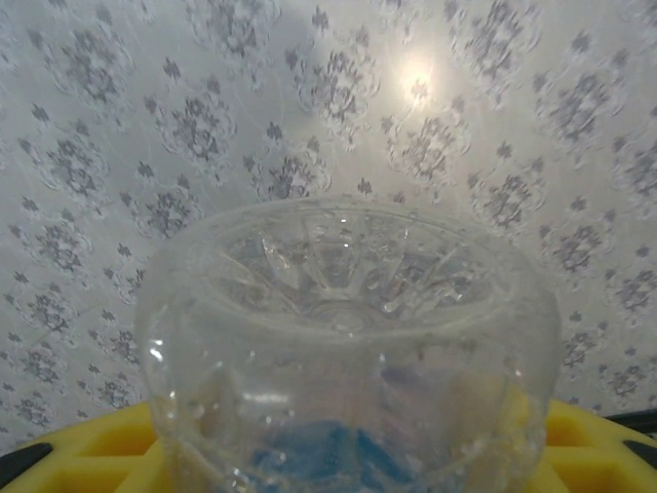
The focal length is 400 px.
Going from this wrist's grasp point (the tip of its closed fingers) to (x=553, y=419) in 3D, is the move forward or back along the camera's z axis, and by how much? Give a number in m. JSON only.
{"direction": "back", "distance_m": 0.023}

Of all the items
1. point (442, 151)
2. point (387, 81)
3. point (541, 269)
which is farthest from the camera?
point (541, 269)

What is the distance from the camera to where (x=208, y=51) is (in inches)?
11.48

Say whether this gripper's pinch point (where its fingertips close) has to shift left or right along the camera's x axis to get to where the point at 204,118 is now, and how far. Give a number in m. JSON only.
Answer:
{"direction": "left", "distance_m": 0.100}

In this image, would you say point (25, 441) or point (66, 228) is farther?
point (25, 441)

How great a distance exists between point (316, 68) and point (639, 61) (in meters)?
0.234

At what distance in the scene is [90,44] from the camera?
29.1 cm

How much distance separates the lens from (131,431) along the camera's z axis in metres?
0.068

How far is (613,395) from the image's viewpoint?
45.9 centimetres

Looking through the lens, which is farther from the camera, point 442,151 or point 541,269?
point 541,269

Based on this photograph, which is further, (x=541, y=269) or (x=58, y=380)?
(x=58, y=380)

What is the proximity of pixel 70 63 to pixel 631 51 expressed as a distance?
1.350 ft

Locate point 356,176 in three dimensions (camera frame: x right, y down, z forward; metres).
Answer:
(0.022, -0.059, 0.335)

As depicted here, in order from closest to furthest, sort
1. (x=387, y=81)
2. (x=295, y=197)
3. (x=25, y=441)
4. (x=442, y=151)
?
(x=387, y=81) → (x=442, y=151) → (x=295, y=197) → (x=25, y=441)

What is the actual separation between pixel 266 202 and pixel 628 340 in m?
0.400

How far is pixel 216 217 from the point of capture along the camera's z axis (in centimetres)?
35.5

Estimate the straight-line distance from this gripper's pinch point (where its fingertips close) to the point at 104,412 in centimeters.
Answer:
51.2

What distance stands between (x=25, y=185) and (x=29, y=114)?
0.065 m

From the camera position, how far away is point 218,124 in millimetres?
317

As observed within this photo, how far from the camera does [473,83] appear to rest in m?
0.298

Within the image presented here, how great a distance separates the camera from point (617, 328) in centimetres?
40.9

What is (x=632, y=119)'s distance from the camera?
1.009 ft

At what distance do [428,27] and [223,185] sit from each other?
0.200 meters

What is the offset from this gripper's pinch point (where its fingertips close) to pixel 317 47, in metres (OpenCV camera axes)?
(-0.010, -0.180, 0.196)

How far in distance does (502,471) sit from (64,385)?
0.545 m

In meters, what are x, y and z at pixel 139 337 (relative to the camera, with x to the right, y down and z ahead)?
(-0.202, 0.096, 0.421)

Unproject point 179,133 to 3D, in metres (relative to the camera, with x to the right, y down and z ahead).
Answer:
(-0.121, -0.092, 0.321)
